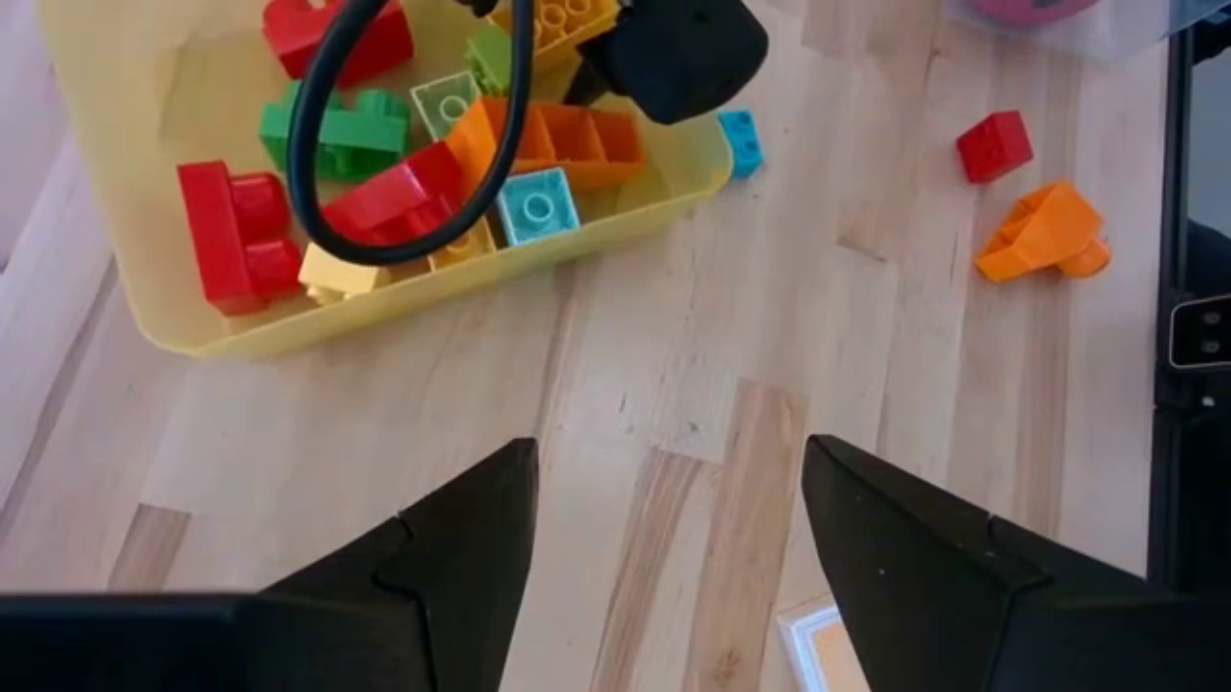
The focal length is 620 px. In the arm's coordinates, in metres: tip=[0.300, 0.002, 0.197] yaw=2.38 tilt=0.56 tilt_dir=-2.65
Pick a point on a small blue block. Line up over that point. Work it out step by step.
Small blue block: pixel (535, 204)
Where the gripper would land: (561, 463)
Error right in the picture ≈ -0.019 m
Error up in the picture ≈ 0.120 m
Picture right, in the arm's axes = (cos(yaw), sin(yaw)) = (cos(2.38), sin(2.38)) = (-0.724, 0.690)
Picture up, in the arm's axes = (-sin(yaw), cos(yaw)) = (-0.690, -0.724)
Move = error right * picture right + error up * picture up = -0.019 * (-0.724, 0.690) + 0.120 * (-0.690, -0.724) = (-0.069, -0.100) m
Goal = tip + move = (0.300, 0.002) + (-0.069, -0.100) = (0.231, -0.098) m
Length of the move = sqrt((-0.069)^2 + (-0.100)^2) = 0.121 m
Lined up to begin with (within 0.02 m)? 0.121 >= 0.02, so no
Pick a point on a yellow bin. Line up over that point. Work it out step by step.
Yellow bin: pixel (174, 77)
Where the gripper would land: (561, 463)
Error right in the picture ≈ -0.201 m
Error up in the picture ≈ 0.192 m
Picture right, in the arm's axes = (cos(yaw), sin(yaw)) = (cos(2.38), sin(2.38)) = (-0.724, 0.690)
Picture up, in the arm's axes = (-sin(yaw), cos(yaw)) = (-0.690, -0.724)
Move = error right * picture right + error up * picture up = -0.201 * (-0.724, 0.690) + 0.192 * (-0.690, -0.724) = (0.013, -0.278) m
Goal = tip + move = (0.300, 0.002) + (0.013, -0.278) = (0.313, -0.276) m
Length of the move = sqrt(0.013^2 + (-0.278)^2) = 0.278 m
Lined up to begin with (within 0.02 m)? 0.278 >= 0.02, so no
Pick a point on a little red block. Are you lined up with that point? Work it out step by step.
Little red block: pixel (993, 147)
Where the gripper would land: (561, 463)
Error right in the picture ≈ 0.255 m
Error up in the picture ≈ 0.189 m
Picture right, in the arm's axes = (cos(yaw), sin(yaw)) = (cos(2.38), sin(2.38)) = (-0.724, 0.690)
Picture up, in the arm's axes = (-sin(yaw), cos(yaw)) = (-0.690, -0.724)
Move = error right * picture right + error up * picture up = 0.255 * (-0.724, 0.690) + 0.189 * (-0.690, -0.724) = (-0.315, 0.039) m
Goal = tip + move = (0.300, 0.002) + (-0.315, 0.039) = (-0.015, 0.041) m
Length of the move = sqrt((-0.315)^2 + 0.039^2) = 0.317 m
Lined up (within 0.02 m)? 0.317 >= 0.02, so no
